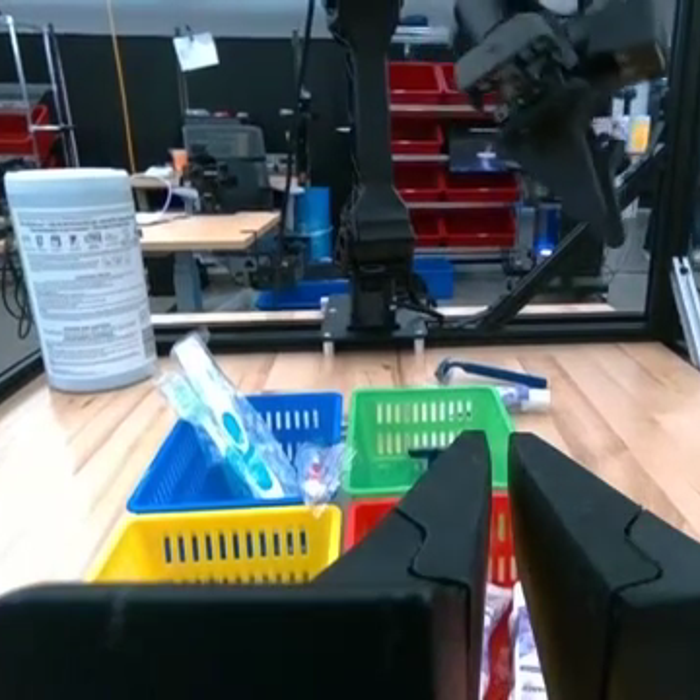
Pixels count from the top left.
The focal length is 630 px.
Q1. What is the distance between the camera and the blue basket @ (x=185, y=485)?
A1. Roughly 388 mm

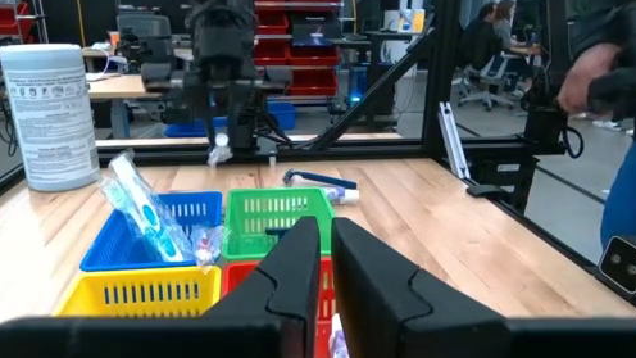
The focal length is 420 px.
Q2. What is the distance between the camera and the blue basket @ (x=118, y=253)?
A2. Roughly 388 mm

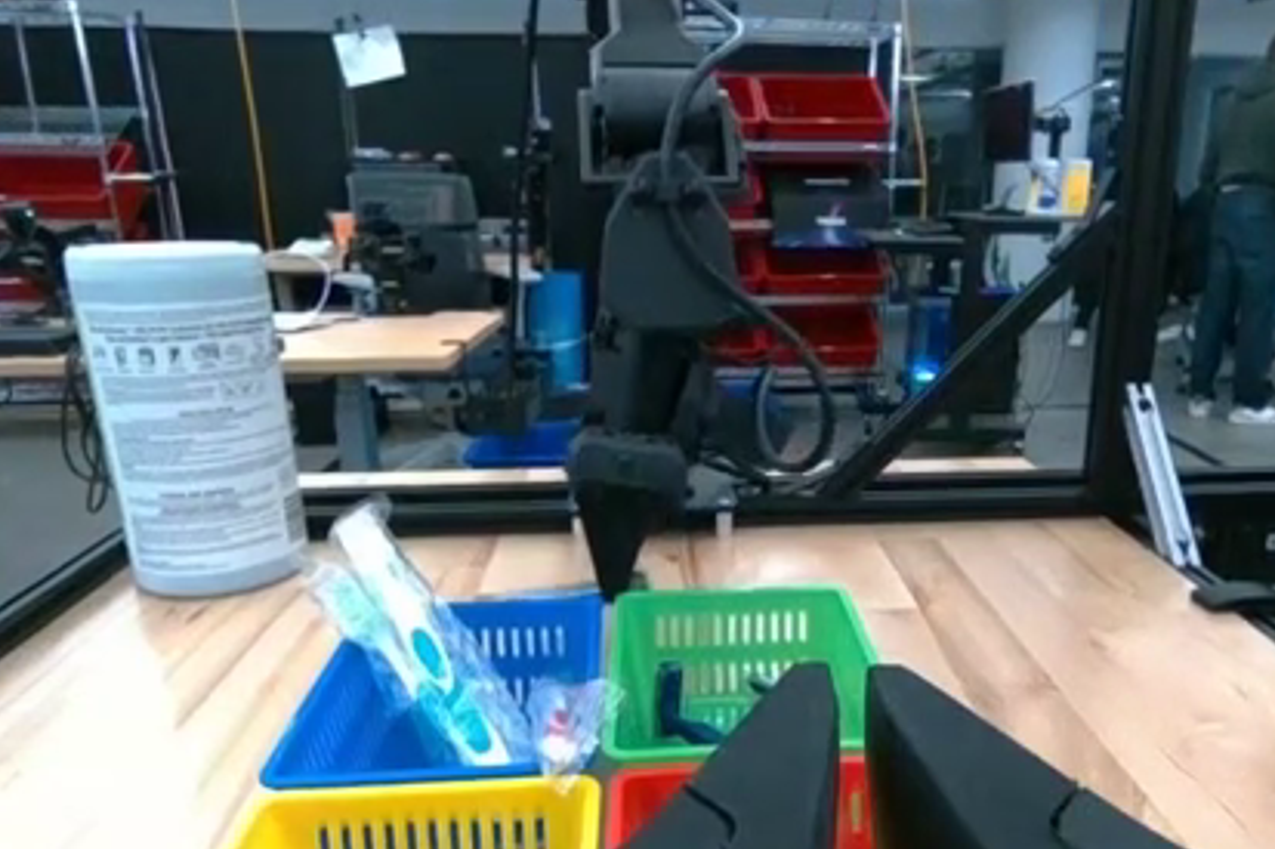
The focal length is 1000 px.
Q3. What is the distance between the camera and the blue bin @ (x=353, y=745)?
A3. Roughly 386 mm

